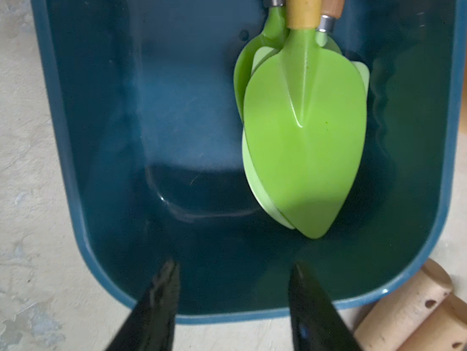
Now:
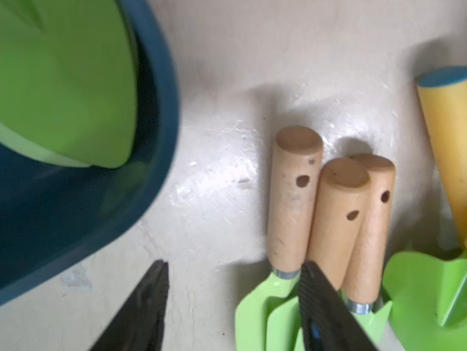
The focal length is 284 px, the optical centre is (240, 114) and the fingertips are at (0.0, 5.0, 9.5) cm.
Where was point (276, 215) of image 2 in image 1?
[391, 318]
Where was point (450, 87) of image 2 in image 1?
out of view
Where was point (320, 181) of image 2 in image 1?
[438, 308]
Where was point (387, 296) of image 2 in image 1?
out of view
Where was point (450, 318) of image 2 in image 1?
out of view
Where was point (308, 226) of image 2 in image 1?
[408, 336]
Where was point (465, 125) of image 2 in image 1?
out of view
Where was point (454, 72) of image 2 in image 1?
out of view
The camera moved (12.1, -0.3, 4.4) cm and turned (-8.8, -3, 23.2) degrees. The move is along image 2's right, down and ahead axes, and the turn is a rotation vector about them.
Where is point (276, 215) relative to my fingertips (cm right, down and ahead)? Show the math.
Same point in image 1: (391, 318)
Lens distortion: small
Without the rotation = (391, 318) rotated by (8.8, 3, -23.2) degrees = (456, 192)
Disparity in x = 456 − 276 = 180 px
Pixels from centre = 456 − 240 = 216 px
Depth = (focal length × move right − pixels from centre × move ahead) / disparity = (284 × 12.1 − 216 × 4.4) / 180 = (3436.4 − 950.4) / 180 = 2486 / 180 = 13.8 cm
Right of the camera ≈ 1.8 cm
Down from the camera ≈ 4.6 cm
Offset = (right, down, depth) − fingertips = (1.8, 4.6, 13.8) − (0.0, 5.0, 9.5) = (1.8, -0.4, 4.3) cm
Would the fingertips close on that exact spot? no
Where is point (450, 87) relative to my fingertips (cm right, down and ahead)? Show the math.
Same point in image 1: out of view, so can't triangulate
Depth ≈ 13.8 cm
Right of the camera = (x − centre x) × depth / focal length = (450 − 240) × 13.8 / 284 = 10.2 cm
Down from the camera = (y − centre y) × depth / focal length = (87 − 114) × 13.8 / 284 = -1.3 cm
Offset = (right, down, depth) − fingertips = (10.2, -1.3, 13.8) − (0.0, 5.0, 9.5) = (10.2, -6.3, 4.3) cm
Would the fingertips close on that exact spot? no
